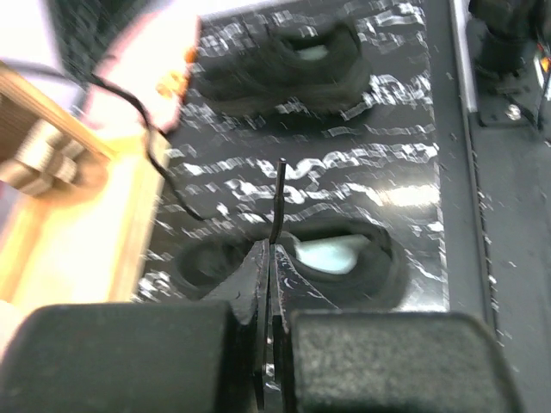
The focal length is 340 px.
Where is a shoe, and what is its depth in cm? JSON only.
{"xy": [324, 70], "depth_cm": 44.5}
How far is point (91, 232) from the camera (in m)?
0.544
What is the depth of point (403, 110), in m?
0.470
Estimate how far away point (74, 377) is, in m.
0.031
